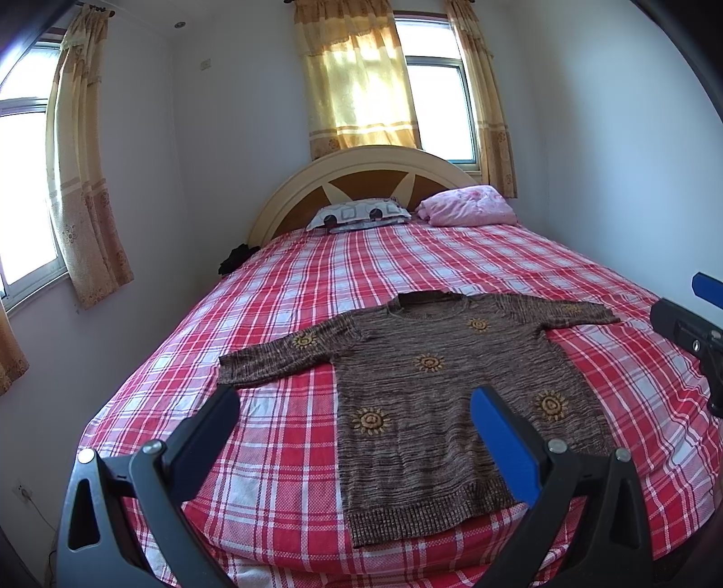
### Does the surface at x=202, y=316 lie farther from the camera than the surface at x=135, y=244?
no

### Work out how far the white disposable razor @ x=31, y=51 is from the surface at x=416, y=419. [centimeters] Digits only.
not in the image

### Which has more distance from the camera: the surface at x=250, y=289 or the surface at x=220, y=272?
surface at x=220, y=272

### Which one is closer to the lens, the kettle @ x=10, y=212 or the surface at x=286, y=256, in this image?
no kettle in this image

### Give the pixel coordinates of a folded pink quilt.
x=468, y=205

